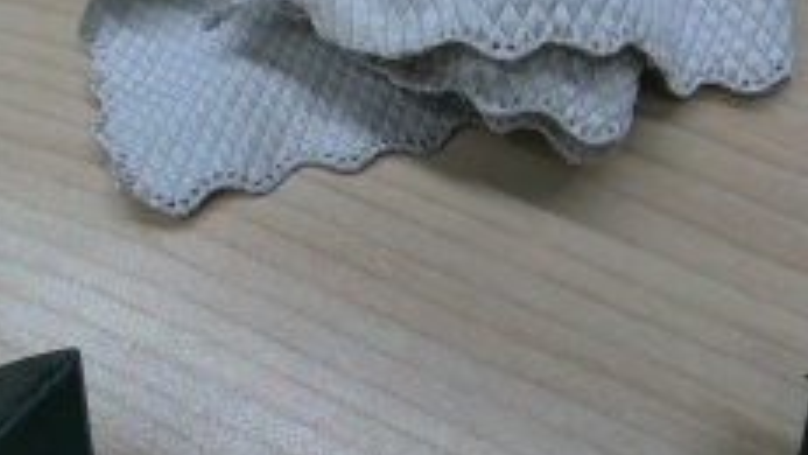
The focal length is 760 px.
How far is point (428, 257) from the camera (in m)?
0.114
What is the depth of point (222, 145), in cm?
12.2
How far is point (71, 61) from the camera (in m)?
0.134
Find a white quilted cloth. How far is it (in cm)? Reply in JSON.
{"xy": [515, 40], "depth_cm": 10.3}
